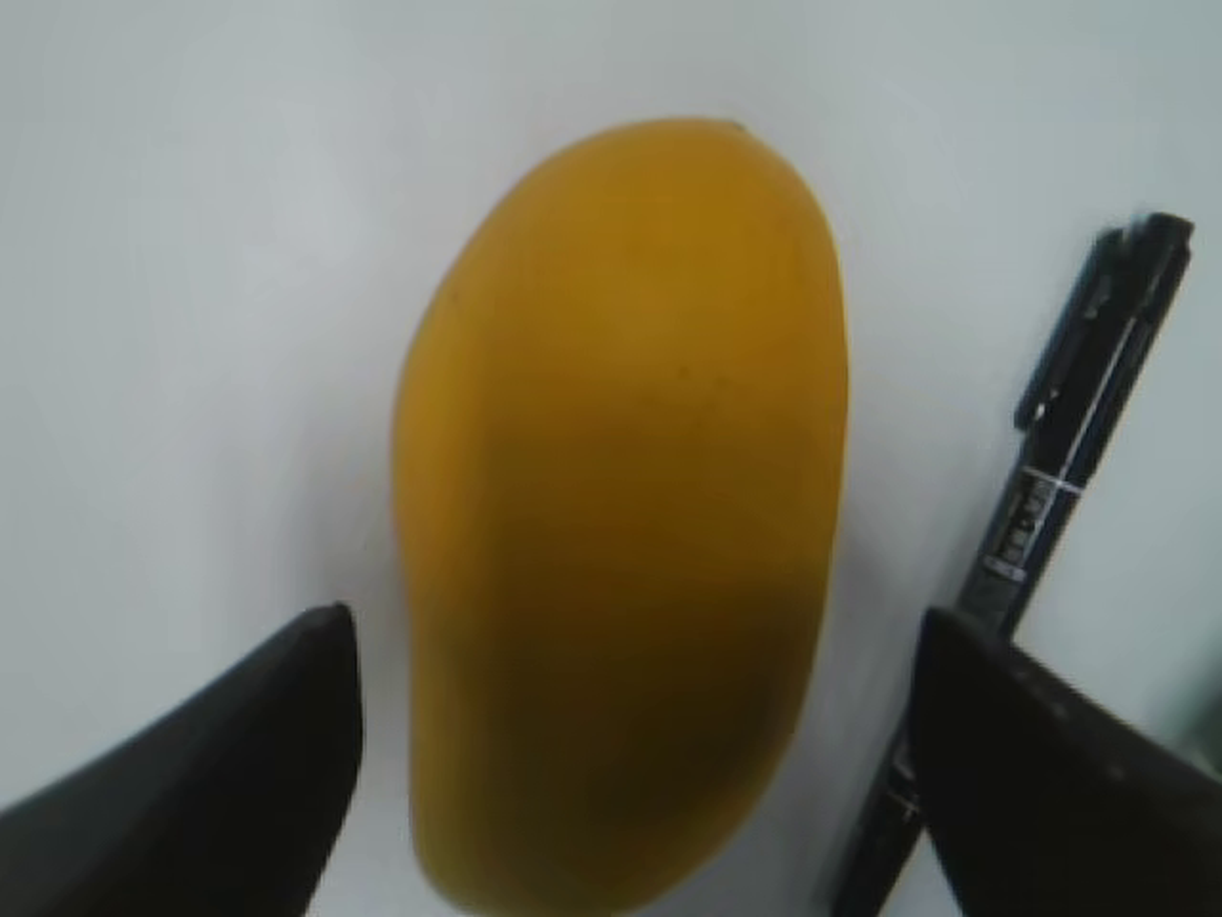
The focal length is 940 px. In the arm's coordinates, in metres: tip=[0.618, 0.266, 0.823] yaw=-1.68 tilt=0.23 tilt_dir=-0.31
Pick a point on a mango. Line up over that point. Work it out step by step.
Mango: at (621, 505)
Spot straight below the gripper: (629, 674)
Gap right in the image ≈ -0.002 m
Gap up in the image ≈ 0.024 m
Image right, in the arm's axes = (cos(yaw), sin(yaw)) = (cos(-1.68), sin(-1.68)) = (-0.109, -0.994)
Image up, in the arm's axes = (-sin(yaw), cos(yaw)) = (0.994, -0.109)
Move = gap right × image right + gap up × image up = -0.002 × (-0.109, -0.994) + 0.024 × (0.994, -0.109) = (0.024, -0.001) m
Target = tip + move = (0.618, 0.266) + (0.024, -0.001) = (0.642, 0.265) m
Distance to move = √(0.024² + (-0.001)²) = 0.024 m
Lined up before moving (within 0.02 m)? 0.024 ≥ 0.02, so no
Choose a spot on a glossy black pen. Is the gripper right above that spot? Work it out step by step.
Glossy black pen: at (1041, 526)
Spot straight below the gripper: (629, 674)
Gap right in the image ≈ 0.071 m
Gap up in the image ≈ 0.010 m
Image right, in the arm's axes = (cos(yaw), sin(yaw)) = (cos(-1.68), sin(-1.68)) = (-0.109, -0.994)
Image up, in the arm's axes = (-sin(yaw), cos(yaw)) = (0.994, -0.109)
Move = gap right × image right + gap up × image up = 0.071 × (-0.109, -0.994) + 0.010 × (0.994, -0.109) = (0.002, -0.072) m
Target = tip + move = (0.618, 0.266) + (0.002, -0.072) = (0.620, 0.194) m
Distance to move = √(0.002² + (-0.072)²) = 0.072 m
Lined up (within 0.02 m)? 0.072 ≥ 0.02, so no
